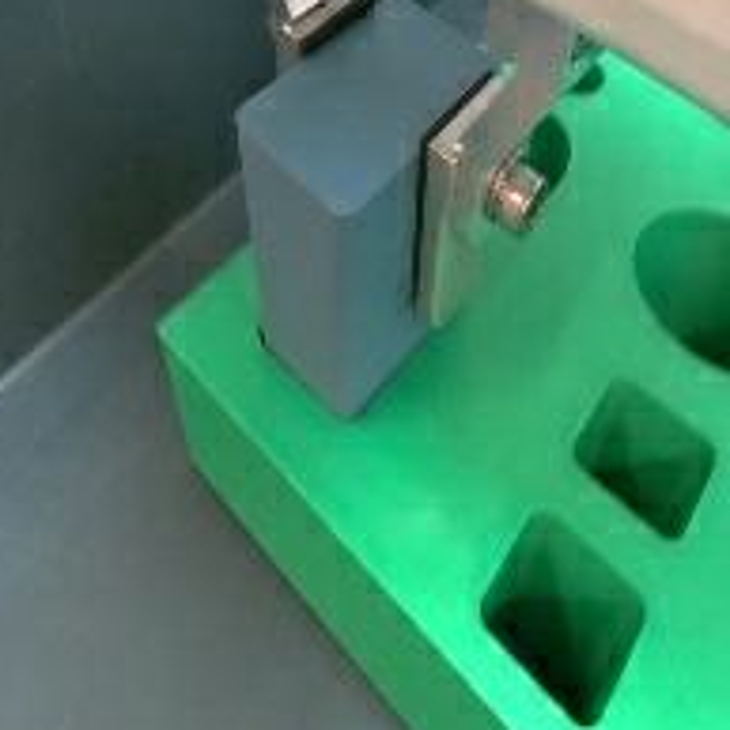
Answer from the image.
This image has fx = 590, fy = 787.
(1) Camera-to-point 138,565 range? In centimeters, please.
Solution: 17.8
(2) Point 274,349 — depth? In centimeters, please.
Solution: 14.9
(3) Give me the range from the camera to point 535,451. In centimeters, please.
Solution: 14.1
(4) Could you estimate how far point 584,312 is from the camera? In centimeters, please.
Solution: 16.3
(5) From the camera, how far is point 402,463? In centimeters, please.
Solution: 13.8
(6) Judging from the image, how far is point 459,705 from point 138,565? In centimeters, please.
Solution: 10.5
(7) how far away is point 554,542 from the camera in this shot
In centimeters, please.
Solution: 13.7
